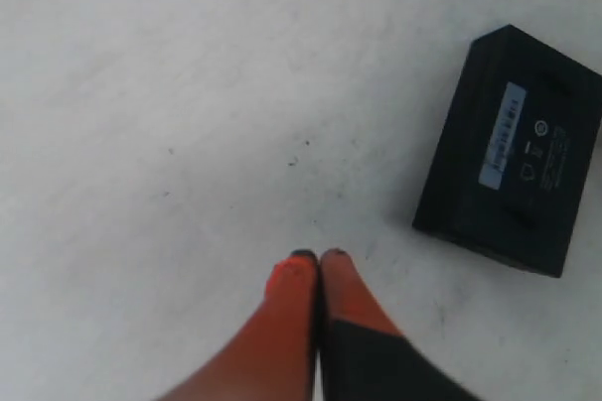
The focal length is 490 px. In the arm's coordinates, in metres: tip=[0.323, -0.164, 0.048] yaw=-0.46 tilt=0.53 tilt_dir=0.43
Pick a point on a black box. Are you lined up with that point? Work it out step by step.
Black box: pixel (511, 165)
Spot straight below the gripper: (271, 256)
Offset right in the picture ≈ 0.080 m
Offset up in the picture ≈ 0.031 m
Picture right, in the arm's axes = (cos(yaw), sin(yaw)) = (cos(-0.46), sin(-0.46)) = (0.896, -0.444)
Picture up, in the arm's axes = (-sin(yaw), cos(yaw)) = (0.444, 0.896)
Move = offset right * picture right + offset up * picture up = 0.080 * (0.896, -0.444) + 0.031 * (0.444, 0.896) = (0.085, -0.008) m
Goal = tip + move = (0.323, -0.164) + (0.085, -0.008) = (0.408, -0.172) m
Distance to move = sqrt(0.085^2 + (-0.008)^2) = 0.085 m
Lined up (within 0.02 m)? 0.085 >= 0.02, so no
